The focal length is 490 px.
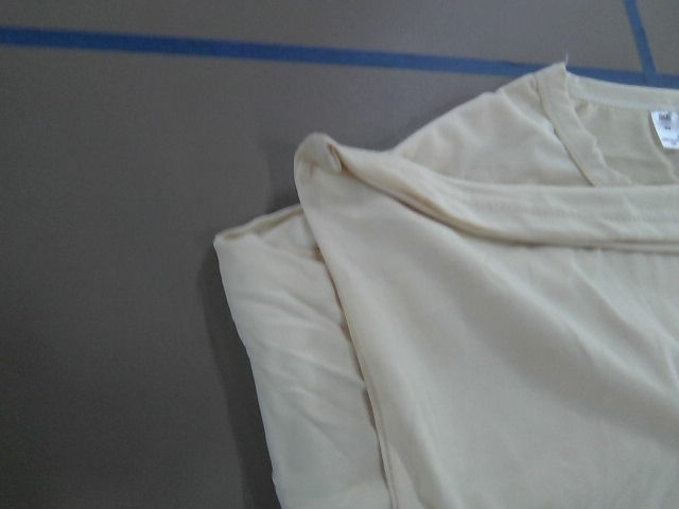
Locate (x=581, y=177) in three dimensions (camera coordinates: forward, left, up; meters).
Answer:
(0.265, -0.130, 0.043)

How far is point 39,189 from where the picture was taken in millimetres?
209

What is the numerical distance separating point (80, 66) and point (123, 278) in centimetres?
10.2

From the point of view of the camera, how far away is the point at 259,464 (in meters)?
0.20

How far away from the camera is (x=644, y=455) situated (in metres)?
0.23

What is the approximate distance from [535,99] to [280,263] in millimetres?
173

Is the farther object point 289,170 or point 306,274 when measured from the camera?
point 289,170

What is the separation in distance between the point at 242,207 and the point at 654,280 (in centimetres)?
21.4

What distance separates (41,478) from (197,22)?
21.2 cm

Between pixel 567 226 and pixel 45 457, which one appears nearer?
pixel 45 457

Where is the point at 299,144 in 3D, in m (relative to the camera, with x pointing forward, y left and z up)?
(0.239, 0.020, 0.055)

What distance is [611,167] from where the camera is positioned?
0.27 metres

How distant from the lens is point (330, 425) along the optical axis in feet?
0.64

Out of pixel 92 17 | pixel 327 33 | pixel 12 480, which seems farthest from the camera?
pixel 327 33

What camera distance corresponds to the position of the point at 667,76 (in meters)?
0.31

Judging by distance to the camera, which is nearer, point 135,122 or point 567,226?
point 135,122

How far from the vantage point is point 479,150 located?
10.05 inches

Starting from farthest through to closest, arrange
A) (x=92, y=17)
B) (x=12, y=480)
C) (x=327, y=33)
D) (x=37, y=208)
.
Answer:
1. (x=327, y=33)
2. (x=92, y=17)
3. (x=37, y=208)
4. (x=12, y=480)

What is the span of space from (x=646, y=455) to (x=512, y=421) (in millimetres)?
70

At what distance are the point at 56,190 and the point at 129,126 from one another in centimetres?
4.2

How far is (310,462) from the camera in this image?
191 mm

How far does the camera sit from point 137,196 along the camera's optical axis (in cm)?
21.7

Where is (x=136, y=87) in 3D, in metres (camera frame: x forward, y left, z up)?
(0.229, 0.095, 0.079)
